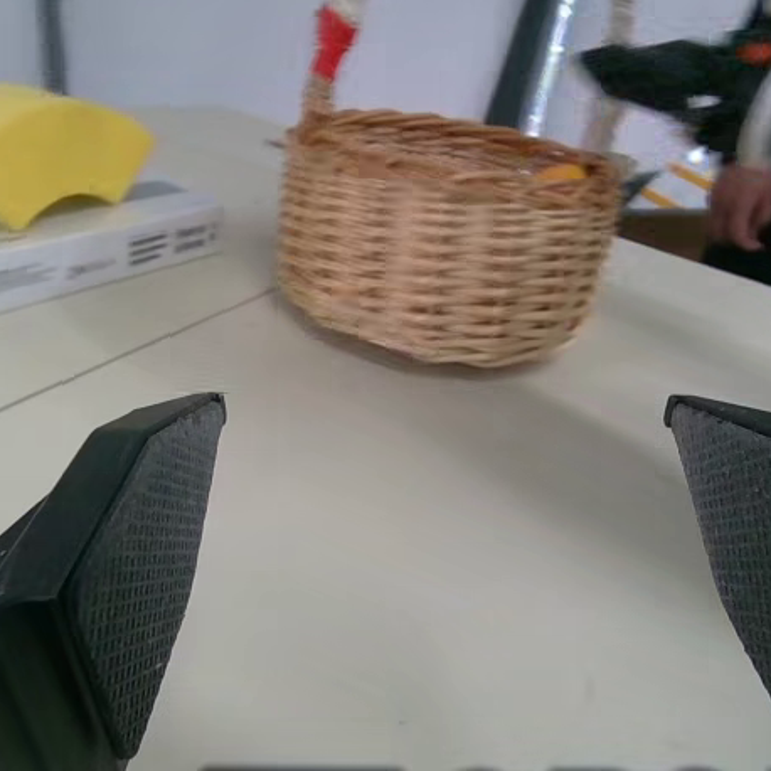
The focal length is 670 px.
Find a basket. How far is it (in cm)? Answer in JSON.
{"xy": [428, 248], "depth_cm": 32.0}
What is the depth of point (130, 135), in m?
0.406
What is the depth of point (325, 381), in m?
0.340
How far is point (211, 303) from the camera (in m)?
0.395
